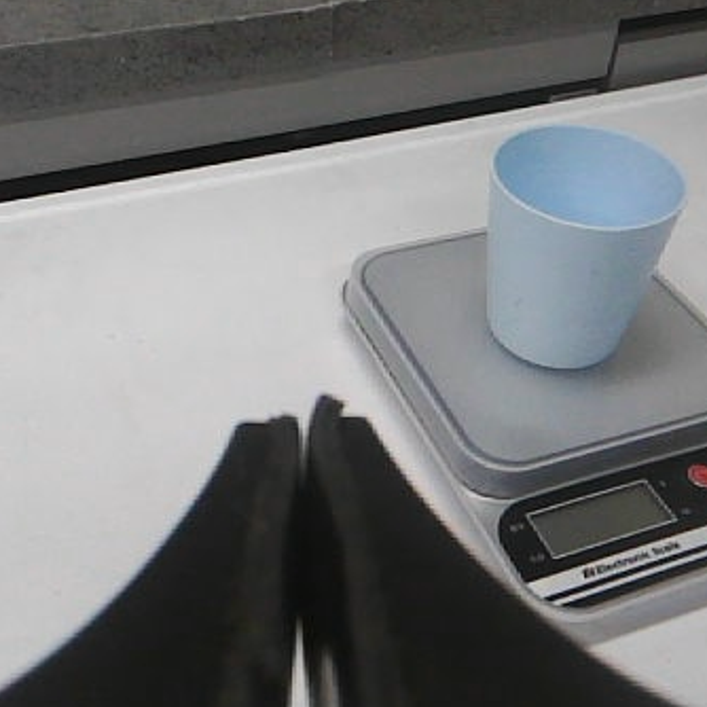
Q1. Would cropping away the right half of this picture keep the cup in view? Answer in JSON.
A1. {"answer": "no"}

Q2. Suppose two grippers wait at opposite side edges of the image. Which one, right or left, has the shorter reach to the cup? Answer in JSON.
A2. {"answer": "right"}

